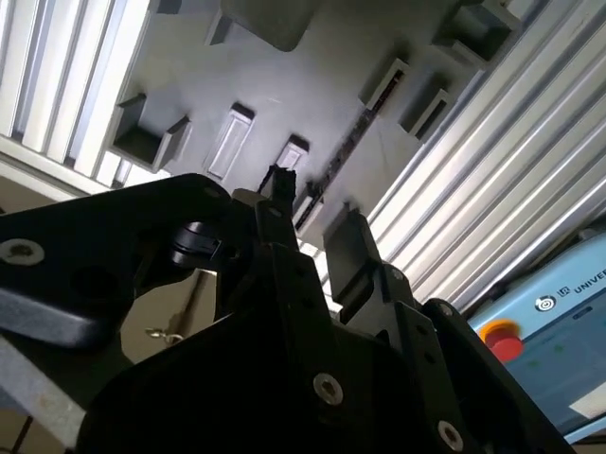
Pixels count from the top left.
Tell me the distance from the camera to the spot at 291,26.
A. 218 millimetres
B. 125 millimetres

B

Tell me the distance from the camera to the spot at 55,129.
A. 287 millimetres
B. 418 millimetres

A

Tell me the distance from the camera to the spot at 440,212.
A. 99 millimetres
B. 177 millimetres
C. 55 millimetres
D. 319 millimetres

D

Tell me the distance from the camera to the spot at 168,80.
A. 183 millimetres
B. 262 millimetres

B

